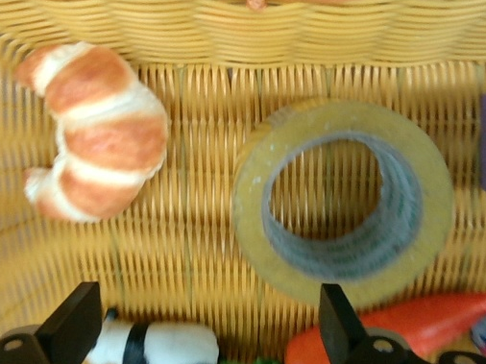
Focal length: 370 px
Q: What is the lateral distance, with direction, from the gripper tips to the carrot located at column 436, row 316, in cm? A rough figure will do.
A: Right: 14 centimeters.
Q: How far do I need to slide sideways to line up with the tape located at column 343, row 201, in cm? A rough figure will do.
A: Right: 8 centimeters.
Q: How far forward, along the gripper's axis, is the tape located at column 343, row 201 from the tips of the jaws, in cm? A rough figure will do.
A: 8 centimeters.
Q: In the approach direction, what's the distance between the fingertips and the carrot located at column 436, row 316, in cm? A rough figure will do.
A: 6 centimeters.
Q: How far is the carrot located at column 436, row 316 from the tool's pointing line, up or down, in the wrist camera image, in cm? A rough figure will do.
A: Down: 4 centimeters.
